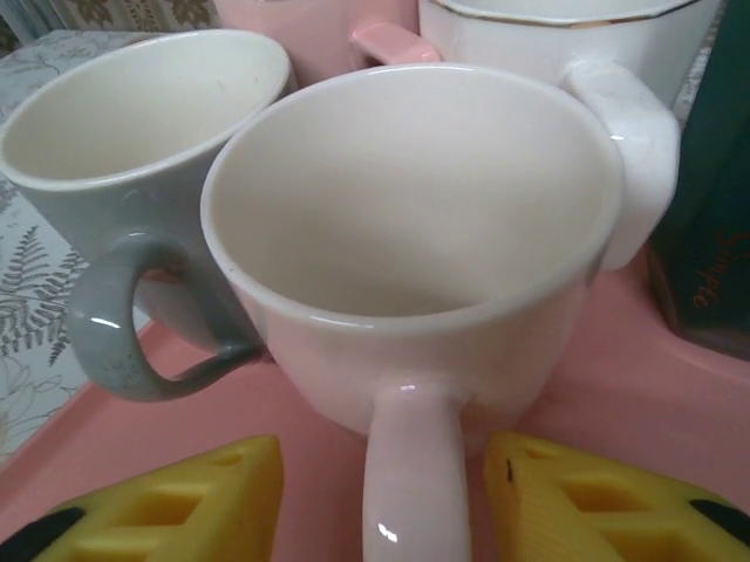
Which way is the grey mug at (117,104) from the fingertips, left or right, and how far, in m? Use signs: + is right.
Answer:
-0.086
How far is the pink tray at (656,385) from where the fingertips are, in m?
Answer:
0.115
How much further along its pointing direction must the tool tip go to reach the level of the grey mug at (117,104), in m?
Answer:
0.090
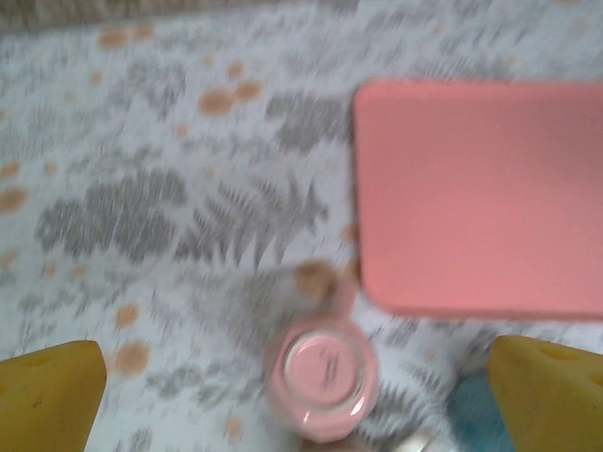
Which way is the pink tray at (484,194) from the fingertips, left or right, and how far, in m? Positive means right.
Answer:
+0.196
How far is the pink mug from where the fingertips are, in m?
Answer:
0.143
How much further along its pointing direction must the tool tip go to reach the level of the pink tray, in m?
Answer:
0.292
